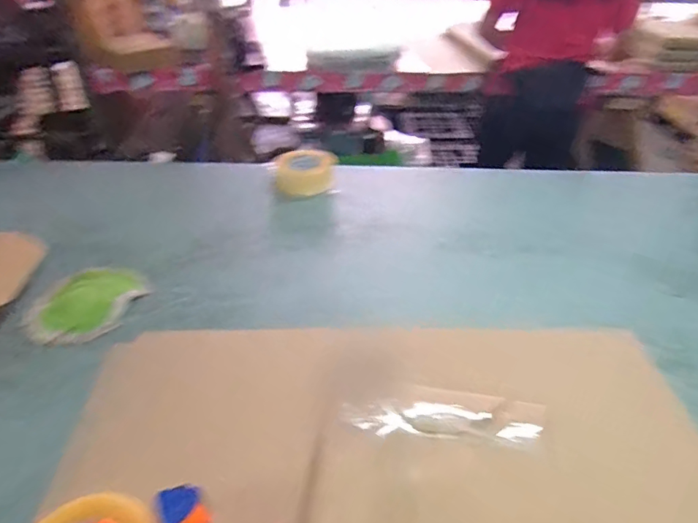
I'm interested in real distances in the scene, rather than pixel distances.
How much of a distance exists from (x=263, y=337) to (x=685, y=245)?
2.909ft

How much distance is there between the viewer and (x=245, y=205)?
3.525 ft

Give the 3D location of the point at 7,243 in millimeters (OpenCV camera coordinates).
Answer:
(-586, -31, 843)

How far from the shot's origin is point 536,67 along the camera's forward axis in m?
1.806

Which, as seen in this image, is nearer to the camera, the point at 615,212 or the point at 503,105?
the point at 615,212

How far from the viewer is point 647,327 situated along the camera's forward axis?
2.776 ft

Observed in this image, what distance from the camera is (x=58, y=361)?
0.707 meters

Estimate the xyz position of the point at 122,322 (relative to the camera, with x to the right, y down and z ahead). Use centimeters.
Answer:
(-35.3, 9.5, 76.2)

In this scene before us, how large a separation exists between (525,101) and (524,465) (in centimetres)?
169.0

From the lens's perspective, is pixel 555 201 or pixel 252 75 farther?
pixel 252 75

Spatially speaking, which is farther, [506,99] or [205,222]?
[506,99]

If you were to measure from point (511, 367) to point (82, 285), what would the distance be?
0.691 metres

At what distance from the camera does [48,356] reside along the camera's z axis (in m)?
0.721

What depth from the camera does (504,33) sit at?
1801 millimetres

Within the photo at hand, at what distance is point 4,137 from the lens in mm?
2247

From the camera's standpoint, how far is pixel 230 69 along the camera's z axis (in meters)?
2.047

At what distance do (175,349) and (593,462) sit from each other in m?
0.580

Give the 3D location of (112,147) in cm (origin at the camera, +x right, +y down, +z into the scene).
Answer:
(-103.9, -50.3, 214.9)

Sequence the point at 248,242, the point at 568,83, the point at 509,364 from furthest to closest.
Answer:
the point at 568,83 > the point at 248,242 > the point at 509,364

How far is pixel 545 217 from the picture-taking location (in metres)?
1.022

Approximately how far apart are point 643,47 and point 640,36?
0.169 feet

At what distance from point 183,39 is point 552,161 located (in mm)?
1662

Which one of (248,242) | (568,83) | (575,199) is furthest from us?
(568,83)
